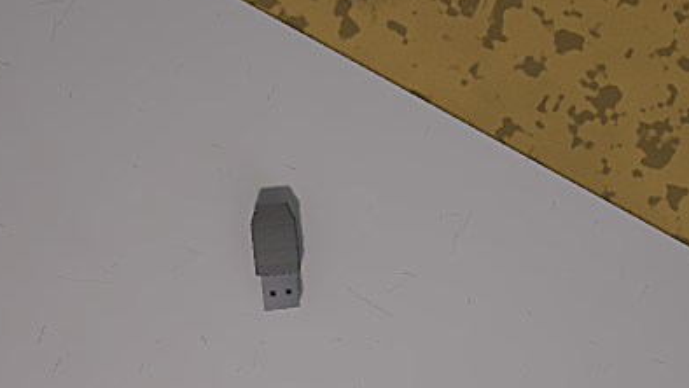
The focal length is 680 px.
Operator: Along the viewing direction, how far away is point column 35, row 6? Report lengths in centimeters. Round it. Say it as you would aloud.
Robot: Twenty-three centimetres.
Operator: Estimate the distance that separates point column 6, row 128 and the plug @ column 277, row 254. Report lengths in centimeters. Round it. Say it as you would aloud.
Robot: Ten centimetres.
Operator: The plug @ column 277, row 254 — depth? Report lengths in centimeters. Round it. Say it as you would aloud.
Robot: Twenty-three centimetres.
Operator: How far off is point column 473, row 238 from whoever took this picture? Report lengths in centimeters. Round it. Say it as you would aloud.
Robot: Twenty-four centimetres.
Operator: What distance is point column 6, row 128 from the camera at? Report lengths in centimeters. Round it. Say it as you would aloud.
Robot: Twenty-three centimetres.
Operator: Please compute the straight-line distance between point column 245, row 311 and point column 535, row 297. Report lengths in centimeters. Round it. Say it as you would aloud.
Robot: Ten centimetres.
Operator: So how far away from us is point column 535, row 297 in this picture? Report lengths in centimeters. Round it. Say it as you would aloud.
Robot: Twenty-four centimetres.
